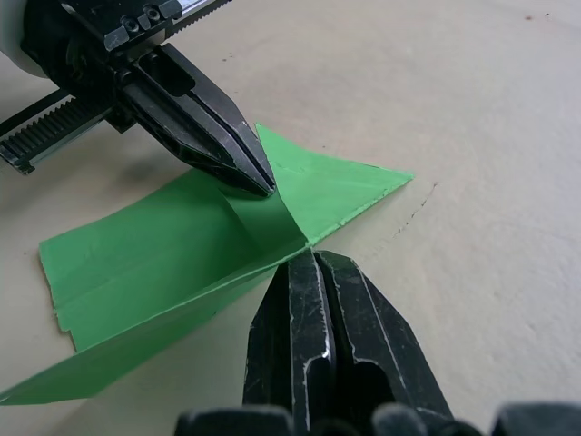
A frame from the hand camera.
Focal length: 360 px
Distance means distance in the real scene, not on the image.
Going straight from the spot at pixel (576, 202) to the spot at pixel (481, 325) covers 6.5 centimeters.
Going straight from the spot at pixel (12, 343) to the spot at pixel (435, 350) covers 15.1 centimeters.
Going straight from the spot at pixel (552, 368) to the spot at pixel (509, 88) covers 13.1 centimeters.
